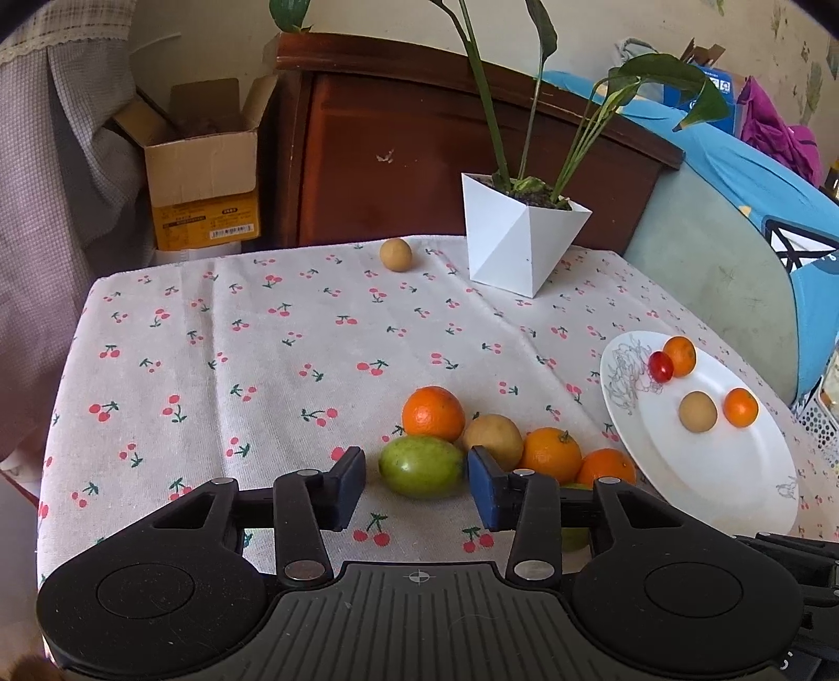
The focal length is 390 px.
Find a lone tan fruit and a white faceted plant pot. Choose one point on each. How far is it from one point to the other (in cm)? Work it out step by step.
Lone tan fruit: at (396, 255), depth ≈ 30.2 cm
White faceted plant pot: at (519, 246), depth ≈ 28.6 cm
Difference across the image ≈ 9.6 cm
Depth difference = 30.2 - 28.6 = 1.6 cm
Total distance = √(difference across the image² + depth difference²) = √(9.6² + 1.6²) = 9.7 cm
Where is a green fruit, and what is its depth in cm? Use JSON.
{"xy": [422, 467], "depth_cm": 15.2}
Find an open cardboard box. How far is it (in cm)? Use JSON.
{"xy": [205, 173], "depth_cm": 32.7}
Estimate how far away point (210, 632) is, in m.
0.041
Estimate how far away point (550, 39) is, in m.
0.240
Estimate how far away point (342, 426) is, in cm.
18.4
